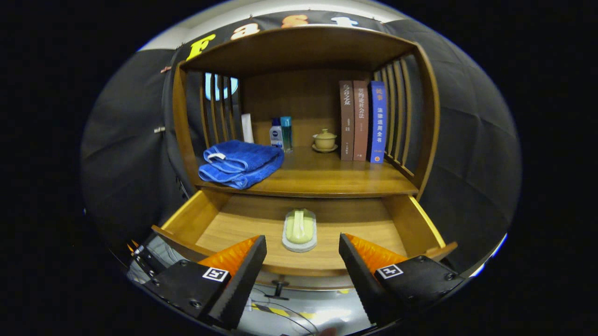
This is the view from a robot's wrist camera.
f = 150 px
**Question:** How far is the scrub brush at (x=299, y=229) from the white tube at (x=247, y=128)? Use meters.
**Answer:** 0.435 m

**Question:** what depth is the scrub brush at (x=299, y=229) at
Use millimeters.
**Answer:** 293 mm

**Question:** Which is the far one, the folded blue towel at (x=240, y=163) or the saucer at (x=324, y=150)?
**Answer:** The saucer

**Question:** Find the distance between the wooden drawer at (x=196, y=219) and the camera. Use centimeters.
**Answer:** 28.9 cm

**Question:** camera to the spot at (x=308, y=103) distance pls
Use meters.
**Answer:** 0.511 m

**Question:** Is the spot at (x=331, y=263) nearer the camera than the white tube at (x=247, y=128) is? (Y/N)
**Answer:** Y

